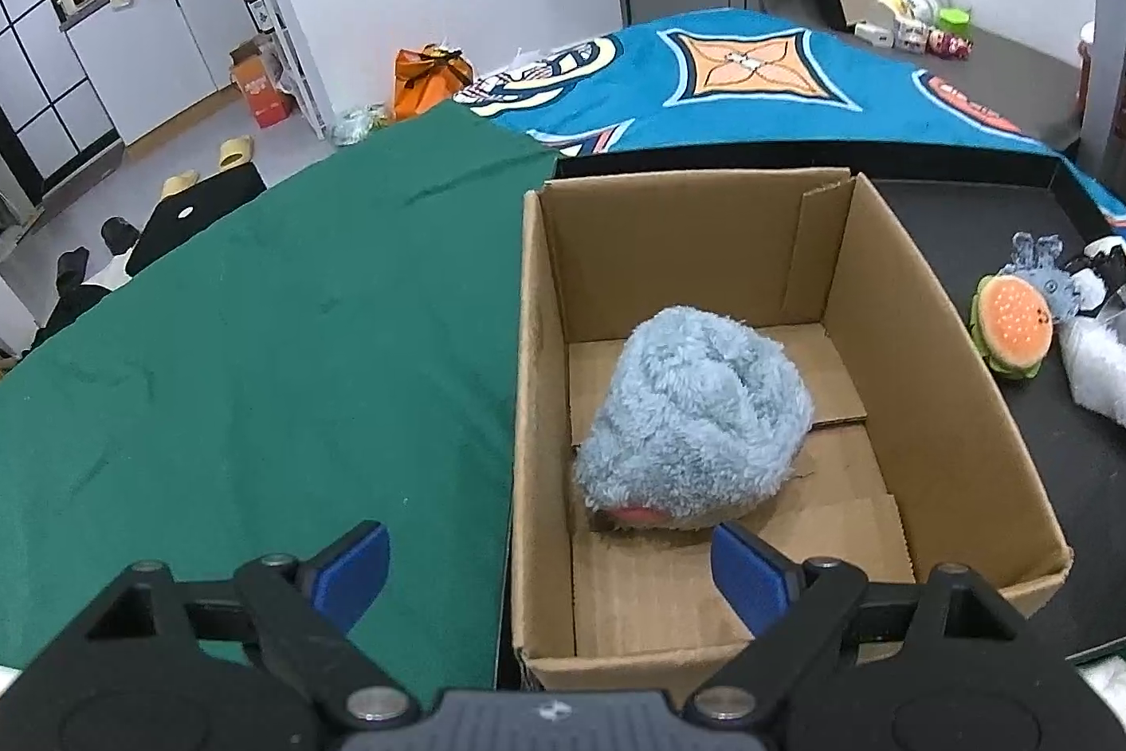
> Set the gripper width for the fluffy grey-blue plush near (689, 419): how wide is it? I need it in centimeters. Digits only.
7.5
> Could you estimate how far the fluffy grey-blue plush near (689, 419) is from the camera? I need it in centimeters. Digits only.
20.6
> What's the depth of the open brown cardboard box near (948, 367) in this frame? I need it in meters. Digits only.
0.180
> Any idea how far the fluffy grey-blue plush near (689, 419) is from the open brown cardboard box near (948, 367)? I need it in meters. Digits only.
0.100
